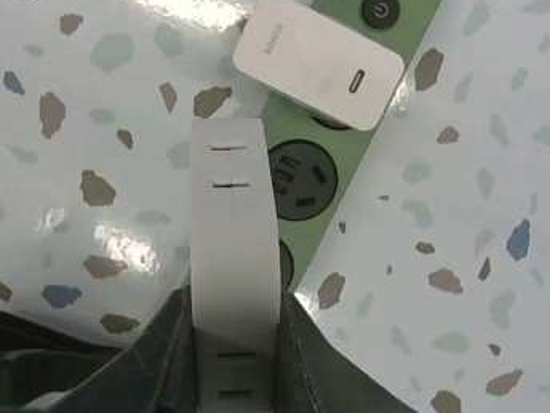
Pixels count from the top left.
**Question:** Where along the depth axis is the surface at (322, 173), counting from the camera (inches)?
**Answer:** Somewhere near 11.0 inches.

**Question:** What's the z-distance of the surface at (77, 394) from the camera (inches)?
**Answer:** Roughly 3.3 inches from the viewpoint.

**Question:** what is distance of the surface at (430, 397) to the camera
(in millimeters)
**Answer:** The surface at (430, 397) sits about 348 millimeters away.

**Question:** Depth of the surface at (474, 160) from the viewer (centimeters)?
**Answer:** Around 32.2 centimeters.

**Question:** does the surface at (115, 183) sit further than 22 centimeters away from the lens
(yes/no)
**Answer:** yes

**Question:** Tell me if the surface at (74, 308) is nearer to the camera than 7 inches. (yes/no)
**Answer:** no

